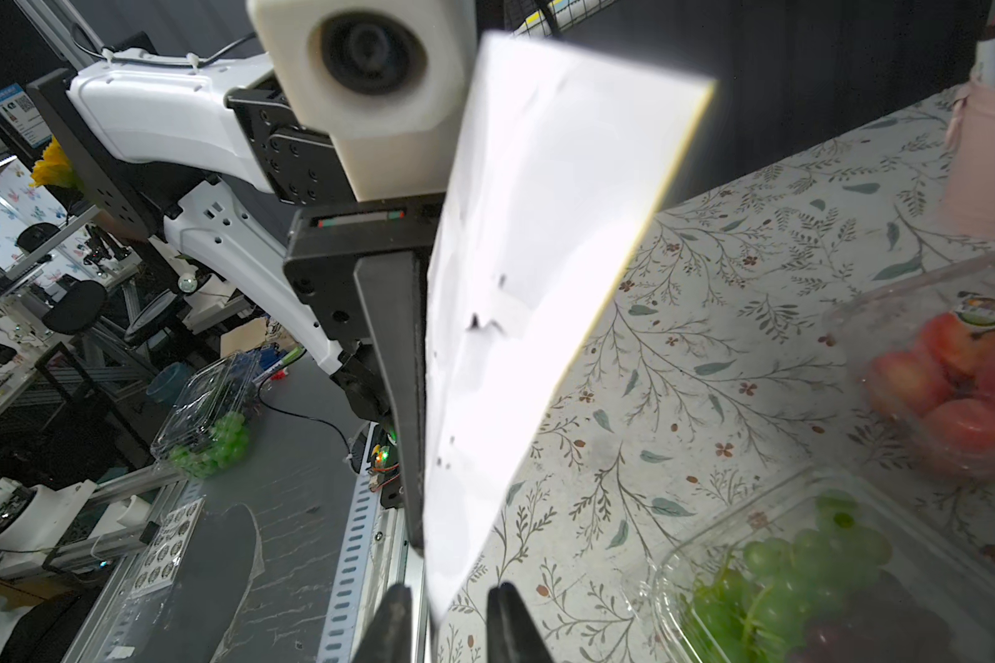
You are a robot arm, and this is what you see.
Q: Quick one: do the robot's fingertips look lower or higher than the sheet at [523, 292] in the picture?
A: lower
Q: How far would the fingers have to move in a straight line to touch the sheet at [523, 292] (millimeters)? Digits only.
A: 73
